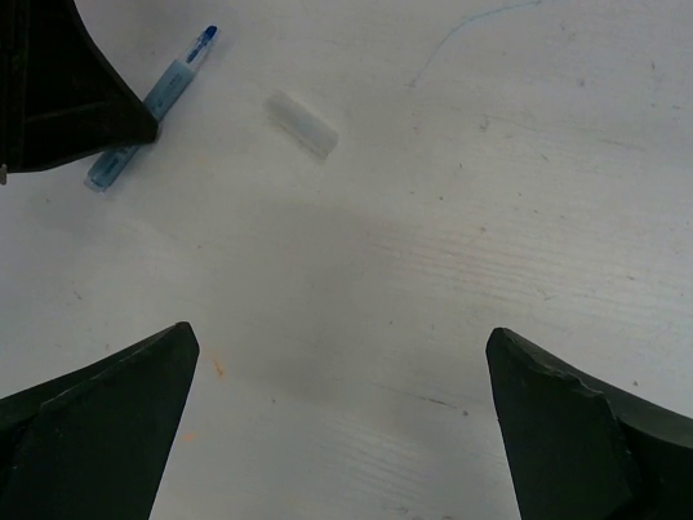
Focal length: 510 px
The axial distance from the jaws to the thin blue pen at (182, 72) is 17.1 cm.
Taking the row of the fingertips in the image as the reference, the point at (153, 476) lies below it.
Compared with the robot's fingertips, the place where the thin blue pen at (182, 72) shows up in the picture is higher.
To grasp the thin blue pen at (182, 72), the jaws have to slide left.
